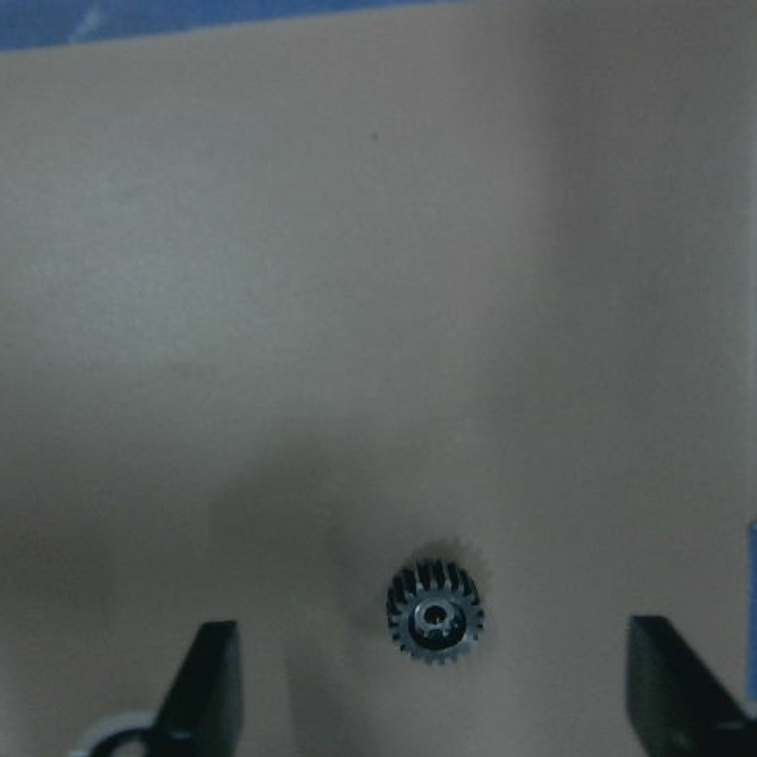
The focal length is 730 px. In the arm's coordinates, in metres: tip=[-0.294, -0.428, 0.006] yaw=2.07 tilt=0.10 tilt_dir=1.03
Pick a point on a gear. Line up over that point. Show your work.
Gear: pixel (434, 603)
Where the gripper would land: (425, 624)
Gap right in the picture ≈ 0.002 m
Gap up in the picture ≈ 0.006 m
Picture right, in the arm's axes = (cos(yaw), sin(yaw)) = (cos(2.07), sin(2.07)) = (-0.479, 0.878)
Picture up, in the arm's axes = (-sin(yaw), cos(yaw)) = (-0.878, -0.479)
Move = gap right × picture right + gap up × picture up = 0.002 × (-0.479, 0.878) + 0.006 × (-0.878, -0.479) = (-0.006, -0.001) m
Goal = tip + move = (-0.294, -0.428) + (-0.006, -0.001) = (-0.300, -0.429) m
Distance to move = √((-0.006)² + (-0.001)²) = 0.006 m
Lined up before moving (within 0.02 m)? 0.006 < 0.02, so yes
